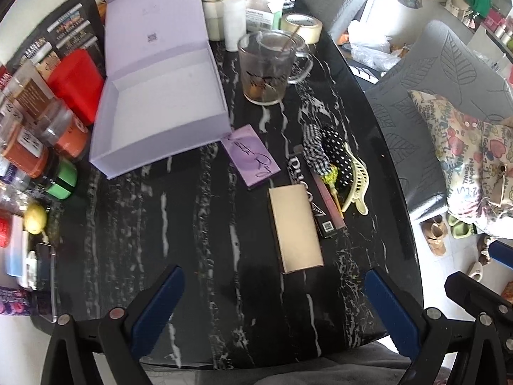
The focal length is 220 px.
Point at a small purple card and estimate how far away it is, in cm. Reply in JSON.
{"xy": [250, 156], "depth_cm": 29.5}
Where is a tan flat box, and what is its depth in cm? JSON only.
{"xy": [296, 227], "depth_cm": 24.5}
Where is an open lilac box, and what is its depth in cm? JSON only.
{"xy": [159, 104], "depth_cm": 33.4}
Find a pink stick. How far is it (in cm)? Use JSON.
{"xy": [330, 200], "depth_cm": 28.5}
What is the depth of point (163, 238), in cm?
26.7
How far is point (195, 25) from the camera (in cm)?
30.8
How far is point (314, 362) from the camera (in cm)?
22.8
